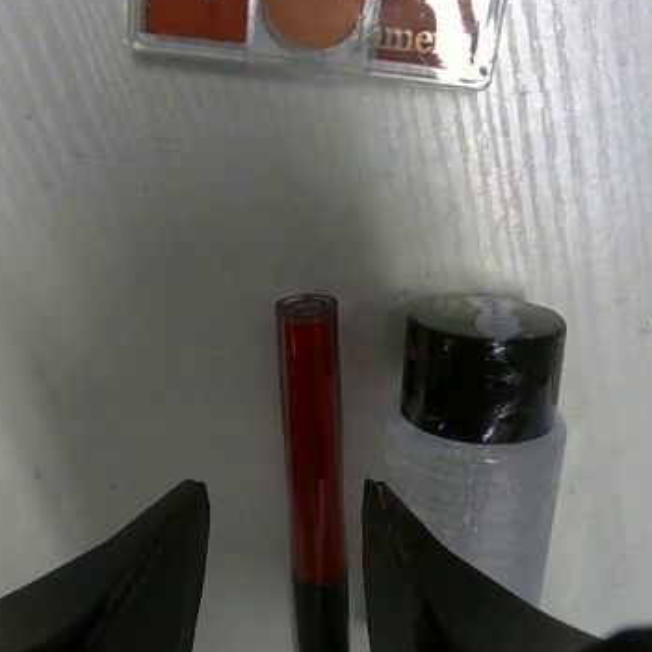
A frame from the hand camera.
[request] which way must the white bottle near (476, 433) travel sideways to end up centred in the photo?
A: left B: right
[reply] A
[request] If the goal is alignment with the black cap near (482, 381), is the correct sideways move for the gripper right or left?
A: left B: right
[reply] B
